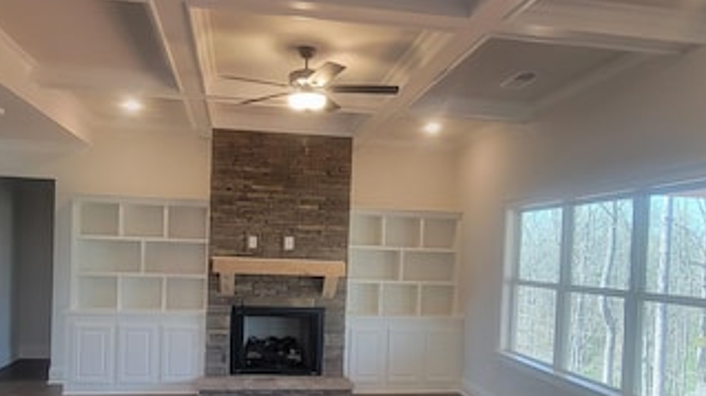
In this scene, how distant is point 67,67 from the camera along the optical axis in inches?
180

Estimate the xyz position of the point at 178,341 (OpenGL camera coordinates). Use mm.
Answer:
(-1861, -1542, -6115)

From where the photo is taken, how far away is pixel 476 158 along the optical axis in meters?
6.65

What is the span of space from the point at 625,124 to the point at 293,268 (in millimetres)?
3437

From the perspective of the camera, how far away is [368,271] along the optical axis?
22.9 ft

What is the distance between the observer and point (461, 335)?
6.71 meters

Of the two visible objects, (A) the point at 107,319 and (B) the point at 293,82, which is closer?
(B) the point at 293,82

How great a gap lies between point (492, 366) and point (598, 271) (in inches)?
73.3

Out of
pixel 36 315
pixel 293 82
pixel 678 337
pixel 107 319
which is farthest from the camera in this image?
pixel 36 315

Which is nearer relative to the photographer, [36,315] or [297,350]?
[297,350]

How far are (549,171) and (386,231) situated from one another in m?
2.36

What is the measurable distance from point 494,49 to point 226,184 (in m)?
3.37

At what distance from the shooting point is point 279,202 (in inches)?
255

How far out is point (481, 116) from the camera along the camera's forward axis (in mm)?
5325

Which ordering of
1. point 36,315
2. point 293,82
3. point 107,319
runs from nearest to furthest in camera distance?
point 293,82 < point 107,319 < point 36,315

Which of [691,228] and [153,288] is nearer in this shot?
[691,228]

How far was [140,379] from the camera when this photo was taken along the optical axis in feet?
19.7

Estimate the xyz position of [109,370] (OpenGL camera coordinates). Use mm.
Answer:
(-2532, -1803, -5925)

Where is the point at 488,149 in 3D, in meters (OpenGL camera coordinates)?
(1.42, 0.48, -6.40)

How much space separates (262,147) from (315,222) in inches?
39.0

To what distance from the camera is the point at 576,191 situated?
471cm

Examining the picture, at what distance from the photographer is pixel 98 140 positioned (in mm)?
6534

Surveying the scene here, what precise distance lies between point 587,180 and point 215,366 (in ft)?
13.4
